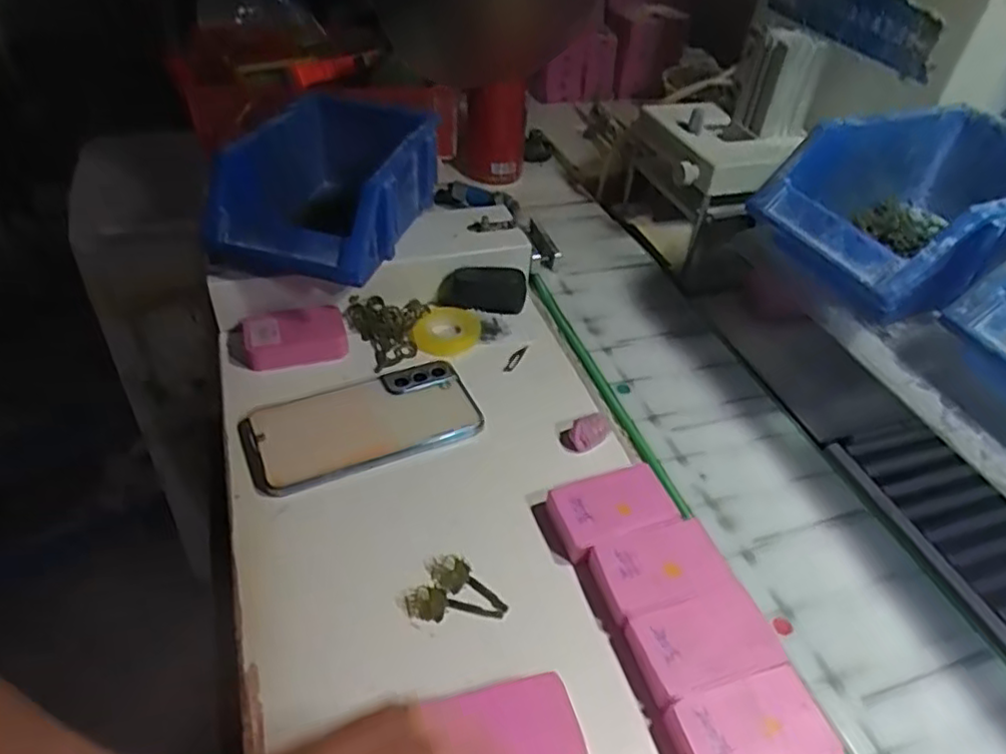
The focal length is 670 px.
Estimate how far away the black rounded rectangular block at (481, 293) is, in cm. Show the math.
Edges: (440, 283), (526, 295)
Real size across the view: about 7.1 cm
Size in pixels = sqrt((526 - 440)^2 + (295 - 283)^2) = 87 px
Distance = focal length * real size / size in pixels = 670 * 7.1 / 87 = 54.7 cm
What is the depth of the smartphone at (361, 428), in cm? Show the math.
Edges: (247, 461), (470, 394)
Real size across the view: about 15.7 cm
Size in pixels = sqrt((470 - 247)^2 + (461 - 394)^2) = 233 px
Distance = focal length * real size / size in pixels = 670 * 15.7 / 233 = 45.1 cm
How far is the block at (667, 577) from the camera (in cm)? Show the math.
Edges: (599, 590), (715, 546)
Real size across the view: about 7.0 cm
Size in pixels = sqrt((715 - 599)^2 + (590 - 546)^2) = 124 px
Distance = focal length * real size / size in pixels = 670 * 7.0 / 124 = 37.8 cm
